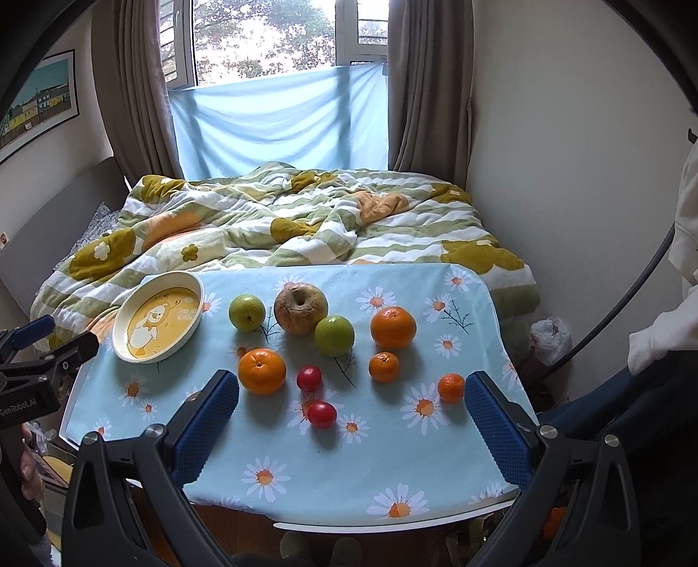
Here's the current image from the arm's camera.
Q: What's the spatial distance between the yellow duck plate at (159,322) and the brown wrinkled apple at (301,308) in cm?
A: 27.3 centimetres
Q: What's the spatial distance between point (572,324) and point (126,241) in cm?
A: 156.7 centimetres
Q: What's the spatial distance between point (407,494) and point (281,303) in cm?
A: 27.4 centimetres
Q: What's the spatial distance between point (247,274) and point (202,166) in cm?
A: 144.5 centimetres
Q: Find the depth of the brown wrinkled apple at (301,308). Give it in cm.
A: 33.8 centimetres
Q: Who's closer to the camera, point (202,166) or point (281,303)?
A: Point (281,303)
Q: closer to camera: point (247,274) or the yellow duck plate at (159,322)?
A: The yellow duck plate at (159,322)
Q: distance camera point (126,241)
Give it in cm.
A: 74.8 centimetres
